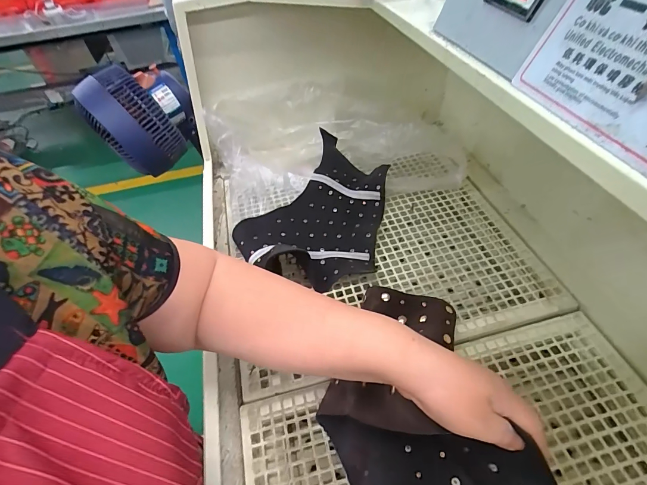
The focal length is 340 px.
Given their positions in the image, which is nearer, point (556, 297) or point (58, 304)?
point (58, 304)

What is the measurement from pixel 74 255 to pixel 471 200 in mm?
570

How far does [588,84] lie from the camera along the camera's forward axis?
0.614 feet

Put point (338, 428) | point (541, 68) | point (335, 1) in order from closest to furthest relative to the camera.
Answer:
1. point (541, 68)
2. point (338, 428)
3. point (335, 1)

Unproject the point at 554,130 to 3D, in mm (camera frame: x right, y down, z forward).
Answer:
(138, -66, 201)

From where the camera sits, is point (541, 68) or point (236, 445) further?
point (236, 445)

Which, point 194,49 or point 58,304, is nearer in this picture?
point 58,304

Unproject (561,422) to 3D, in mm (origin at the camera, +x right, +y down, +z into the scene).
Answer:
(249, 189, 353)

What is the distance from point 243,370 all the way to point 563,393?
36.8cm

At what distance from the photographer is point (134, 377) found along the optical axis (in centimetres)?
19.6

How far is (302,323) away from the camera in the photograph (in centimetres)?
27.2

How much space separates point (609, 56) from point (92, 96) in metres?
0.884

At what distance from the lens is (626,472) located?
321mm

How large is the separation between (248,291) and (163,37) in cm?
270.2

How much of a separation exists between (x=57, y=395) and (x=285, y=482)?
26.1 centimetres

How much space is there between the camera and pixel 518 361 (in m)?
0.403

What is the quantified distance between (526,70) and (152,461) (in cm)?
33.2

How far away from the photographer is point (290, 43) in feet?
1.923

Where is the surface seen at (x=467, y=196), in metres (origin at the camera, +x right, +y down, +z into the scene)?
(0.252, -0.080, 0.592)

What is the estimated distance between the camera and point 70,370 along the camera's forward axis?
0.560 feet

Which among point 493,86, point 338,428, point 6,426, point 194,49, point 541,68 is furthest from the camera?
point 194,49

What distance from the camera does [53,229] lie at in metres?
0.175

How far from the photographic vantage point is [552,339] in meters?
0.413
